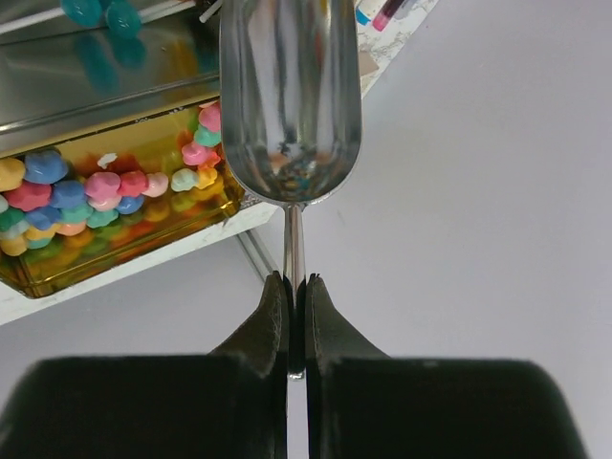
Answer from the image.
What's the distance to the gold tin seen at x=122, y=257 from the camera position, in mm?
Estimated at 299 mm.
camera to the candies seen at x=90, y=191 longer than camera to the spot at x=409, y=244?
No
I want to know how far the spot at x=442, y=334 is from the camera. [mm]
407 mm from the camera.
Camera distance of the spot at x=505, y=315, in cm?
34.3 cm, roughly.
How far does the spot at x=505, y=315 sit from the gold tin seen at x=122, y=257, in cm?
Best guess: 34.0 cm.
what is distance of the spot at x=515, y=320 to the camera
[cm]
Looks like 33.6 cm.
